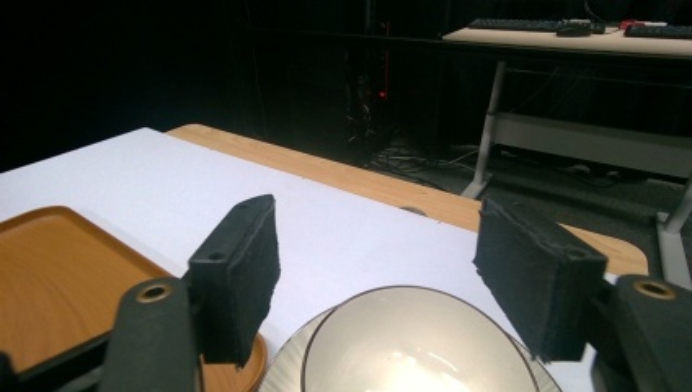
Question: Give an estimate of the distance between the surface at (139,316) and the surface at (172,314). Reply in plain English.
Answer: Around 0.005m.

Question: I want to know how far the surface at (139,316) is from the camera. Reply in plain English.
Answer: 0.057m or so.

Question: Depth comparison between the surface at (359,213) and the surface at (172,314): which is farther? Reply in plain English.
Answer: The surface at (359,213) is farther.

